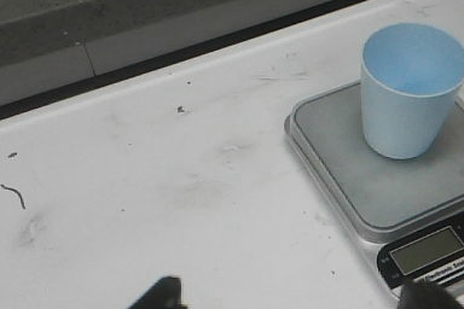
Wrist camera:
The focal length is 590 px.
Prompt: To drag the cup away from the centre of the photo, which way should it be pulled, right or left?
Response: right

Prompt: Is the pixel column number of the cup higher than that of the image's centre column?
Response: yes

